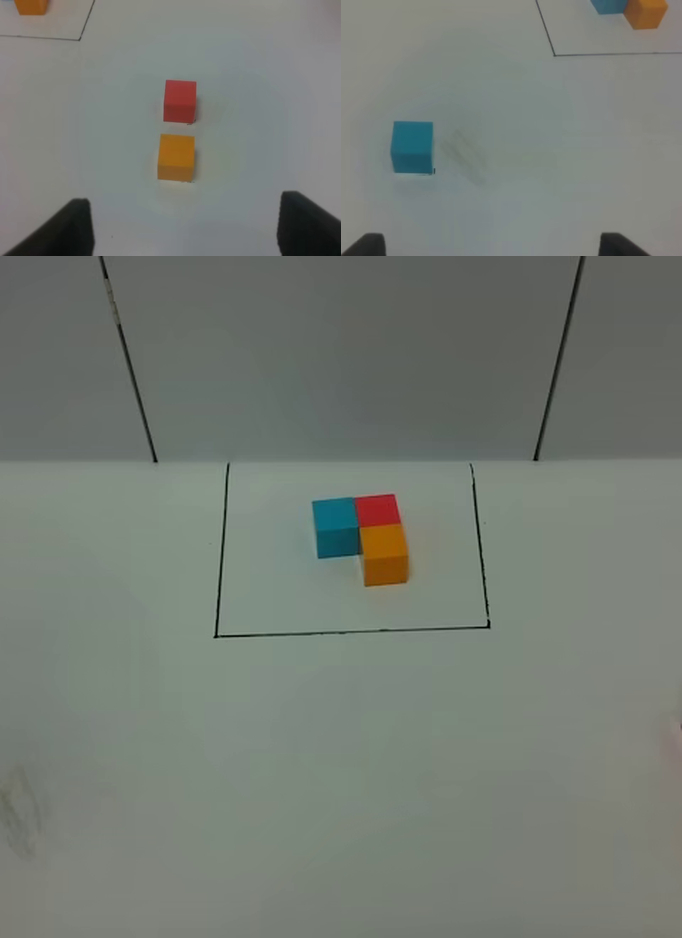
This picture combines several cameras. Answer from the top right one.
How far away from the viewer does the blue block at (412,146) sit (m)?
about 0.27 m

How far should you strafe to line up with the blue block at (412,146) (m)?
left by 0.06 m

